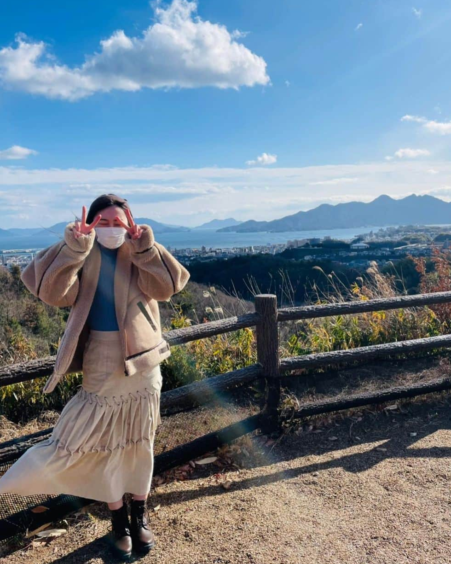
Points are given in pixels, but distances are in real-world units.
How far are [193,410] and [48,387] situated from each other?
135cm

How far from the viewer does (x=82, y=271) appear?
2.07 meters

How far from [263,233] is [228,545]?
134 ft

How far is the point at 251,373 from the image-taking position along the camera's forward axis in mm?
3438

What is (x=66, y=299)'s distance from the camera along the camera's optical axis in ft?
6.60

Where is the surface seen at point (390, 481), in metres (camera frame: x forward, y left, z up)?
(2.85, -1.09, -1.32)

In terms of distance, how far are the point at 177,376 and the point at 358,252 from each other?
40.8ft

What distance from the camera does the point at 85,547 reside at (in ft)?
7.68

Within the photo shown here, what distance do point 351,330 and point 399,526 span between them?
9.60 ft

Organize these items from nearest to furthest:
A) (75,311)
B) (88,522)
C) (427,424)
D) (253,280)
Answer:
(75,311) < (88,522) < (427,424) < (253,280)

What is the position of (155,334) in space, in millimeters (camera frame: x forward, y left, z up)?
(2203, 356, -265)

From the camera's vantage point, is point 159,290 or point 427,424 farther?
point 427,424

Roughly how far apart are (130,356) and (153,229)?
0.62m

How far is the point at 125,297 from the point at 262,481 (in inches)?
67.4

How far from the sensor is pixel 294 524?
2464mm

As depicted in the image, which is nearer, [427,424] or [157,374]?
[157,374]

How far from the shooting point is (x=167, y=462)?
9.96 feet

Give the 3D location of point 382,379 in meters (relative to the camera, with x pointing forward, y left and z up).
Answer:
(4.06, -1.47, -0.91)

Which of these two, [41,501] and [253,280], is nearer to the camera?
[41,501]

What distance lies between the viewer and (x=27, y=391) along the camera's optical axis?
4.06m

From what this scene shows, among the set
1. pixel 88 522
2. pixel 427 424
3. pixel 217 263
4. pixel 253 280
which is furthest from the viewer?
pixel 217 263

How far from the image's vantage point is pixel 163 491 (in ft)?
9.40

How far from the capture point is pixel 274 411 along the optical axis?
351cm
